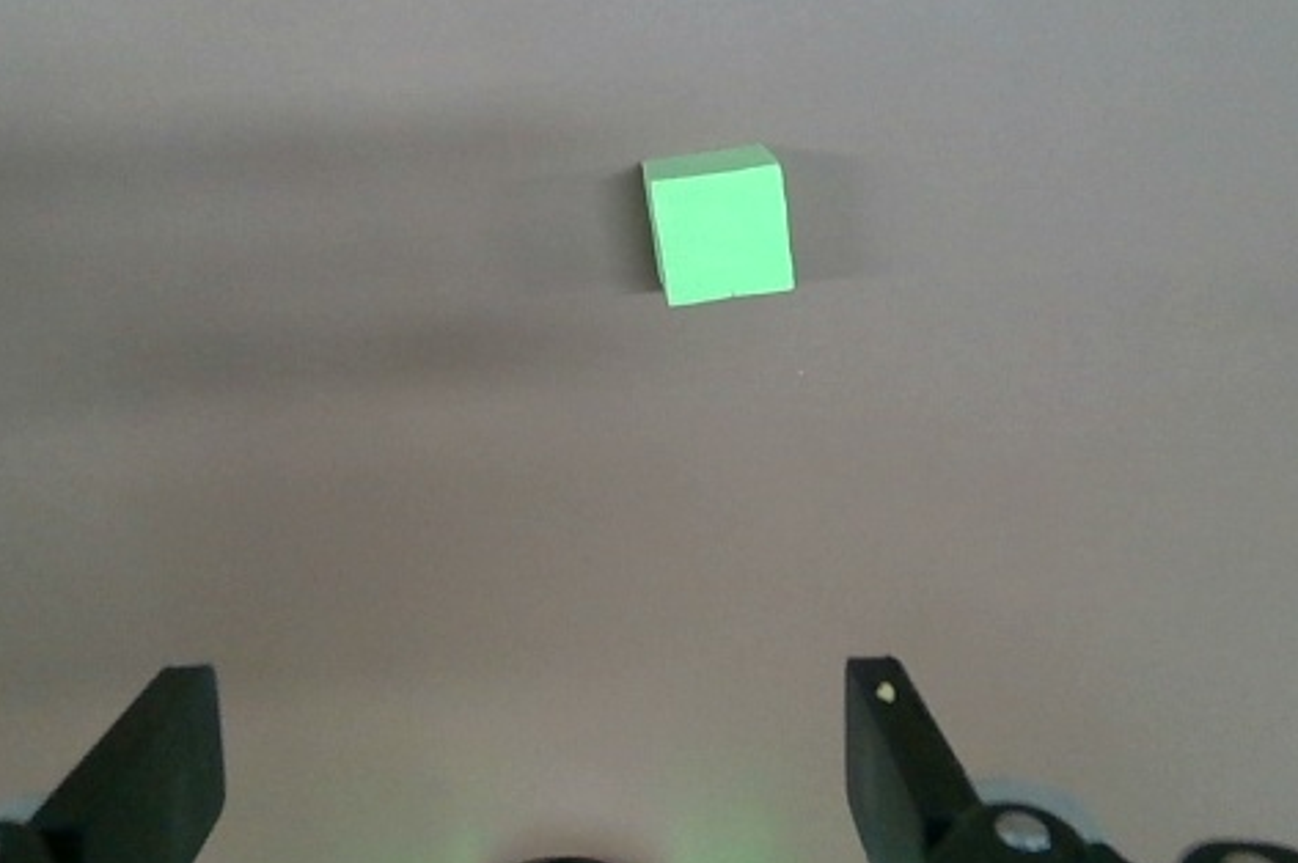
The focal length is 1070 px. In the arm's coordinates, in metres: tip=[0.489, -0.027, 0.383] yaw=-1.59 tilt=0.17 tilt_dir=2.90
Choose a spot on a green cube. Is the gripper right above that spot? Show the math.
Green cube: at (719, 213)
Spot straight below the gripper: (605, 190)
Gap right in the image ≈ 0.053 m
Gap up in the image ≈ 0.000 m
Image right, in the arm's axes = (cos(yaw), sin(yaw)) = (cos(-1.59), sin(-1.59)) = (-0.019, -1.000)
Image up, in the arm's axes = (-sin(yaw), cos(yaw)) = (1.000, -0.019)
Move = gap right · image right + gap up · image up = 0.053 · (-0.019, -1.000) + 0.000 · (1.000, -0.019) = (-0.001, -0.053) m
Goal = tip + move = (0.489, -0.027) + (-0.001, -0.053) = (0.488, -0.080) m
Distance to move = √((-0.001)² + (-0.053)²) = 0.053 m
Lined up (within 0.02 m)? 0.053 ≥ 0.02, so no
